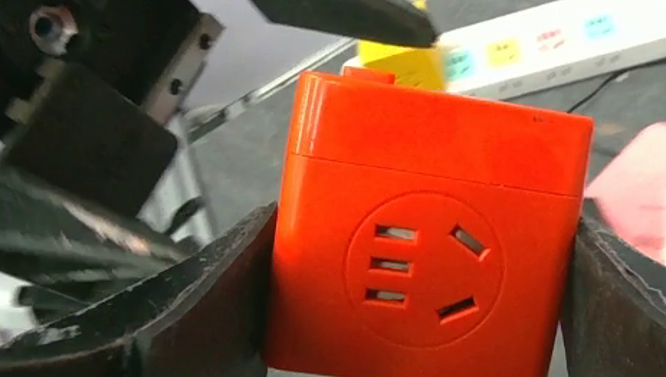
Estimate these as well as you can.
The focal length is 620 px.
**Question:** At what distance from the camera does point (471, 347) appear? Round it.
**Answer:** 12 centimetres.

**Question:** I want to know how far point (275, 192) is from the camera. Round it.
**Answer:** 60 centimetres.

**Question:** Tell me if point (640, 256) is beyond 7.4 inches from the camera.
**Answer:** No.

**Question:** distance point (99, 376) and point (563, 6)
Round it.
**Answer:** 54 centimetres.

